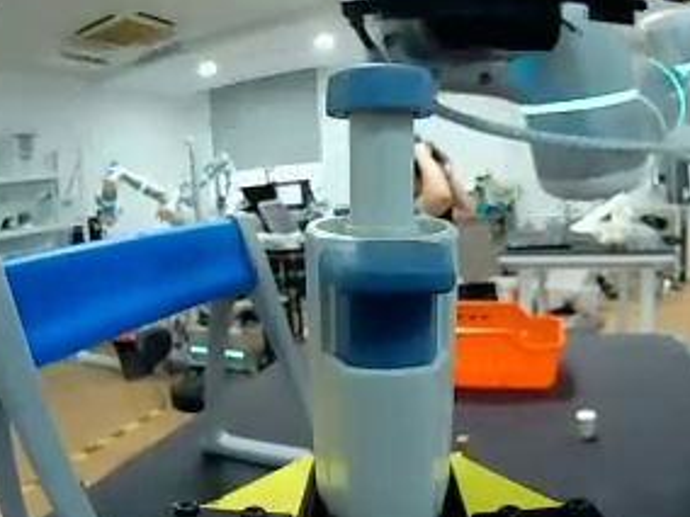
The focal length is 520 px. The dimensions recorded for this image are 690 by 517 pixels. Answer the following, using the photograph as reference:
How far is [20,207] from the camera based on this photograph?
4.225 metres

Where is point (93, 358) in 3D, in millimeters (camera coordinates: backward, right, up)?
(-3308, -1789, -693)

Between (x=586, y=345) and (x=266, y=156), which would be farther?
(x=266, y=156)

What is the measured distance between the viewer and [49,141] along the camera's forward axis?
4494mm

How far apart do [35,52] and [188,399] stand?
3849mm

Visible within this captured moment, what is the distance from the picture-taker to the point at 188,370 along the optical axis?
3.089 meters

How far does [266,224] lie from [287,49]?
9.587ft

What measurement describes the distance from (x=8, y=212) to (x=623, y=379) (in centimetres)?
499.8

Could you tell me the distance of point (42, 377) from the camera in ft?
10.050

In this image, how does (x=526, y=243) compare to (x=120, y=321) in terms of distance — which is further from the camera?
(x=526, y=243)

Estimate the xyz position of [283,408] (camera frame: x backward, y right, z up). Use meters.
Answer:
(-0.679, -0.086, -0.204)

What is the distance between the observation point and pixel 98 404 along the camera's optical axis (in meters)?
2.606

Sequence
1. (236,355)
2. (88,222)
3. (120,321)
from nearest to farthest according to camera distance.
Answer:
(120,321)
(236,355)
(88,222)

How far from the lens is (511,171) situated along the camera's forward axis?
5179 mm

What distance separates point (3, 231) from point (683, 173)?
6.514m

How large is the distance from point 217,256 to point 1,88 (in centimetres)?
500.4

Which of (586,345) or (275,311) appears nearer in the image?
(275,311)

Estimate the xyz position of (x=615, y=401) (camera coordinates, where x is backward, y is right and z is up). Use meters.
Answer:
(-0.583, 0.347, -0.185)

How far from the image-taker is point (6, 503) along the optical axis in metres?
0.293

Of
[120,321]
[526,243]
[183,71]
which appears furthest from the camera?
[183,71]

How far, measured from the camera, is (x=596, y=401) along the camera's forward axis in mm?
593

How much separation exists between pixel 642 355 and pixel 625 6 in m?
0.694

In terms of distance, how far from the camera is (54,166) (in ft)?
14.971
